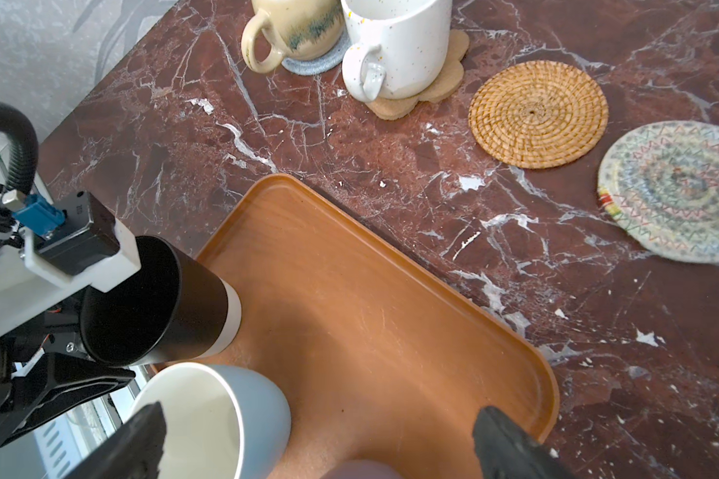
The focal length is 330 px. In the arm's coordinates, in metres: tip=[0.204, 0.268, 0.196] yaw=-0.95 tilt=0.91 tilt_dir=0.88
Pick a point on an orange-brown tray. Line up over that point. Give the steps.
Orange-brown tray: at (386, 359)
Spot straight below the gripper: (385, 396)
Offset right in the image ≈ 0.004 m
Offset up in the image ≈ 0.026 m
Image right, in the arm's axes = (cos(yaw), sin(yaw)) = (cos(-0.95), sin(-0.95)) = (0.582, -0.813)
Image up, in the arm's axes = (-sin(yaw), cos(yaw)) = (0.813, 0.582)
Move = offset right × image right + offset up × image up = 0.004 × (0.582, -0.813) + 0.026 × (0.813, 0.582) = (0.023, 0.012) m
Goal = tip + move = (0.204, 0.268) + (0.023, 0.012) = (0.227, 0.280) m
Length of the move = √(0.023² + 0.012²) = 0.026 m
Lined up before the move (within 0.02 m)? 0.026 ≥ 0.02, so no
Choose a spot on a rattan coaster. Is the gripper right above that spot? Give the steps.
Rattan coaster: at (538, 111)
Spot straight below the gripper: (385, 396)
Offset right in the image ≈ 0.155 m
Offset up in the image ≈ 0.219 m
Image right, in the arm's axes = (cos(yaw), sin(yaw)) = (cos(-0.95), sin(-0.95)) = (0.582, -0.813)
Image up, in the arm's axes = (-sin(yaw), cos(yaw)) = (0.813, 0.582)
Move = offset right × image right + offset up × image up = 0.155 × (0.582, -0.813) + 0.219 × (0.813, 0.582) = (0.268, 0.001) m
Goal = tip + move = (0.204, 0.268) + (0.268, 0.001) = (0.472, 0.269) m
Length of the move = √(0.268² + 0.001²) = 0.268 m
Lined up (within 0.02 m)? 0.268 ≥ 0.02, so no
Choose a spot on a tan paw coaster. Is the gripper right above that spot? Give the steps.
Tan paw coaster: at (389, 108)
Spot straight below the gripper: (385, 396)
Offset right in the image ≈ 0.027 m
Offset up in the image ≈ 0.253 m
Image right, in the arm's axes = (cos(yaw), sin(yaw)) = (cos(-0.95), sin(-0.95)) = (0.582, -0.813)
Image up, in the arm's axes = (-sin(yaw), cos(yaw)) = (0.813, 0.582)
Move = offset right × image right + offset up × image up = 0.027 × (0.582, -0.813) + 0.253 × (0.813, 0.582) = (0.221, 0.125) m
Goal = tip + move = (0.204, 0.268) + (0.221, 0.125) = (0.425, 0.393) m
Length of the move = √(0.221² + 0.125²) = 0.254 m
Lined up (within 0.02 m)? 0.254 ≥ 0.02, so no
